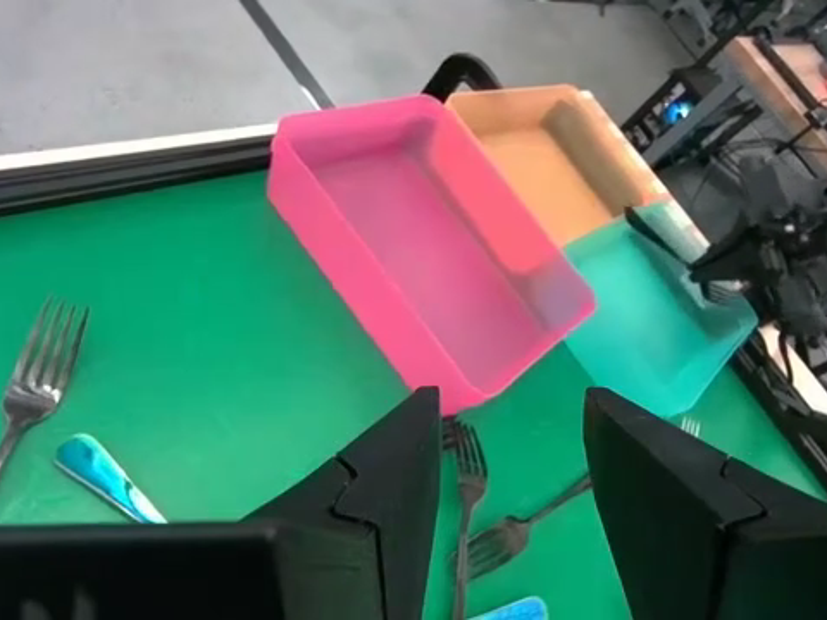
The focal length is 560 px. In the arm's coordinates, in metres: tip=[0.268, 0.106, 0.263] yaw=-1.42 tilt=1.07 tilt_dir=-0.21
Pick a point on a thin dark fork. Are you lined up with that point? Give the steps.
Thin dark fork: at (33, 393)
Where the gripper would land if lowered straight down: (213, 600)
Gap right in the image: about -0.116 m
Gap up in the image: about 0.090 m
Image right, in the arm's axes = (cos(yaw), sin(yaw)) = (cos(-1.42), sin(-1.42)) = (0.150, -0.989)
Image up, in the arm's axes = (-sin(yaw), cos(yaw)) = (0.989, 0.150)
Move = gap right * image right + gap up * image up = -0.116 * (0.150, -0.989) + 0.090 * (0.989, 0.150) = (0.072, 0.128) m
Goal = tip + move = (0.268, 0.106) + (0.072, 0.128) = (0.340, 0.234) m
Distance to move = sqrt(0.072^2 + 0.128^2) = 0.147 m
Lined up (within 0.02 m)? 0.147 >= 0.02, so no
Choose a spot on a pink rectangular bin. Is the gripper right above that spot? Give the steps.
Pink rectangular bin: at (459, 285)
Where the gripper would land if lowered straight down: (213, 600)
Gap right in the image: about 0.149 m
Gap up in the image: about 0.273 m
Image right, in the arm's axes = (cos(yaw), sin(yaw)) = (cos(-1.42), sin(-1.42)) = (0.150, -0.989)
Image up, in the arm's axes = (-sin(yaw), cos(yaw)) = (0.989, 0.150)
Move = gap right * image right + gap up * image up = 0.149 * (0.150, -0.989) + 0.273 * (0.989, 0.150) = (0.292, -0.106) m
Goal = tip + move = (0.268, 0.106) + (0.292, -0.106) = (0.560, 0.000) m
Distance to move = sqrt(0.292^2 + (-0.106)^2) = 0.311 m
Lined up (within 0.02 m)? 0.311 >= 0.02, so no
